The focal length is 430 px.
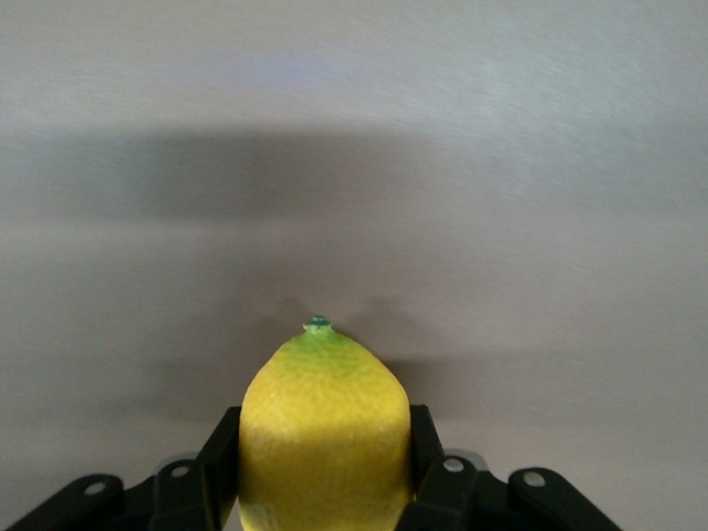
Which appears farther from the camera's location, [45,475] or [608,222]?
[45,475]

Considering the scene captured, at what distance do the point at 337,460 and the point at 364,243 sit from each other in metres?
0.07

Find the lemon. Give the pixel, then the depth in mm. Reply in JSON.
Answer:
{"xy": [321, 431], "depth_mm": 114}

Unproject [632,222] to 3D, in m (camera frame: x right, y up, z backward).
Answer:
(0.093, 0.015, -0.143)

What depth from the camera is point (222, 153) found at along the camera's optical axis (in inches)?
5.55

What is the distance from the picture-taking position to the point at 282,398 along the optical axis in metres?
0.12

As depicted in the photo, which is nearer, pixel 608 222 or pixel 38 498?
pixel 608 222

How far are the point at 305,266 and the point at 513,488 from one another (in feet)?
0.30

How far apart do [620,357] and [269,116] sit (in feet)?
0.49

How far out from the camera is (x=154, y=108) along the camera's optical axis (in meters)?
0.14

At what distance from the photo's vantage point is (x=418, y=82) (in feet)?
0.44

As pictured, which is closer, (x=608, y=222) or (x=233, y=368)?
(x=608, y=222)

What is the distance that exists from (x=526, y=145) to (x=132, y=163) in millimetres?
130

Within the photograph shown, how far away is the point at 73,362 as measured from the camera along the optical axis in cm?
16.4

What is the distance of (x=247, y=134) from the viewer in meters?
0.14

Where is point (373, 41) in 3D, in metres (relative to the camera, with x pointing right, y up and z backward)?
(0.005, 0.069, -0.130)

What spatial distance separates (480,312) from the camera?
153 millimetres

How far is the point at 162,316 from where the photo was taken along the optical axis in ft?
0.52
